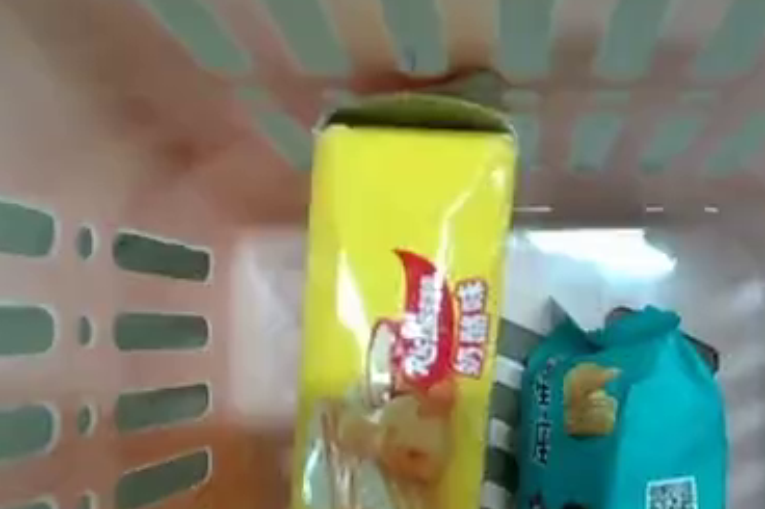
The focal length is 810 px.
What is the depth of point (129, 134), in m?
0.149
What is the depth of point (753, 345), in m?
0.222
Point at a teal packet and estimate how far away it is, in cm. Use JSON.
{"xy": [624, 437], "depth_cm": 17.1}
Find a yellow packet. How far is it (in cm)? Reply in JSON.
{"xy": [416, 171], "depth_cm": 12.8}
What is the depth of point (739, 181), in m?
0.200
